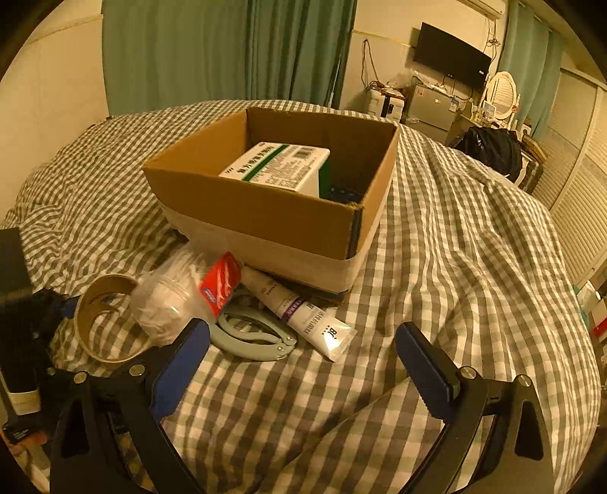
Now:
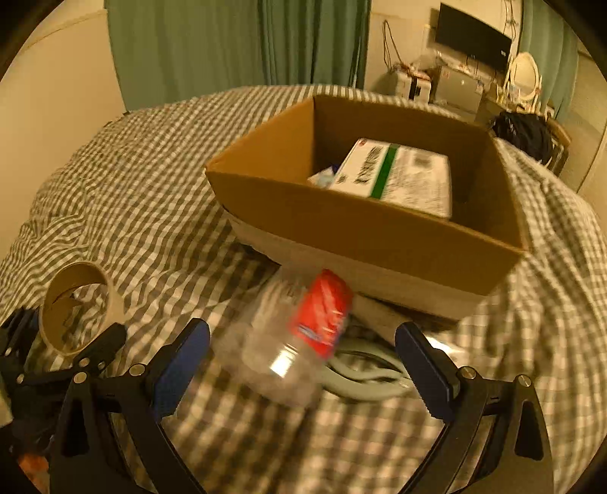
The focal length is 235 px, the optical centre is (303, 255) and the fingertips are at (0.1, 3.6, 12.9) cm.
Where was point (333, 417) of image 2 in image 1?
[215, 369]
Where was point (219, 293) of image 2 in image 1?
[149, 265]
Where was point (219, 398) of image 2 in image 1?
[132, 342]
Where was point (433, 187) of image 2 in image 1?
[298, 171]
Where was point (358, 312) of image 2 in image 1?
[246, 282]
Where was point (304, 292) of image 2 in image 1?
[206, 264]
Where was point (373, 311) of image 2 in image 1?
[257, 281]
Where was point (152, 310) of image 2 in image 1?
[101, 276]
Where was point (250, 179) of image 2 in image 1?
[171, 173]
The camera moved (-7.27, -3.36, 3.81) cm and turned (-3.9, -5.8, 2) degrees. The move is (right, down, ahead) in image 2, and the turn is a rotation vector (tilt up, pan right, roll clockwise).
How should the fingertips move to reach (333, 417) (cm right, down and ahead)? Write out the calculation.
Match in image 1: (215, 369)
Lens distortion: too large to triangulate
Depth by eye ≈ 14.1 cm
Right of the camera ≈ 2.2 cm
Down from the camera ≈ 11.8 cm
Offset = (right, down, depth) - fingertips = (2.2, 11.8, 14.1) - (0.1, 3.6, 12.9) = (2.1, 8.2, 1.2) cm
Would the fingertips close on that exact spot? no
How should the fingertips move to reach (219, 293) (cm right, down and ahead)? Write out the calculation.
Match in image 1: (149, 265)
Lens distortion: significant, but it mostly cancels in the depth
Corrected for the turn = (149, 265) rotated by (3.9, 5.8, -2) degrees = (181, 254)
Shift in y = 254 - 293 = -39 px
Pixels from centre = 254 - 255 = -1 px
Depth = (focal length * move down - pixels from centre * move ahead) / shift = (235 * (-3.36) - (-1) * 3.81) / (-39) = (-789.6 - (-3.81)) / (-39) = -785.79 / (-39) = 20.1 cm
Right of the camera ≈ -7.6 cm
Down from the camera ≈ 3.5 cm
Offset = (right, down, depth) - fingertips = (-7.6, 3.5, 20.1) - (0.1, 3.6, 12.9) = (-7.7, -0.1, 7.2) cm
Would the fingertips close on that exact spot? no
